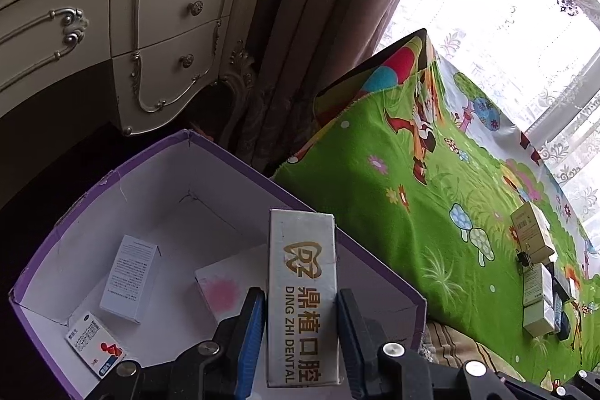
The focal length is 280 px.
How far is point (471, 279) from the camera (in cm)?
28.7
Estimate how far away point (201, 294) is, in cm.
26.7
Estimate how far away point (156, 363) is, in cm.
23.9
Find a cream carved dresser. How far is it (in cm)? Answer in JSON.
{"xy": [163, 2], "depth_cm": 28.5}
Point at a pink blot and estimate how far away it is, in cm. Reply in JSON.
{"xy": [221, 294], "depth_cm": 26.8}
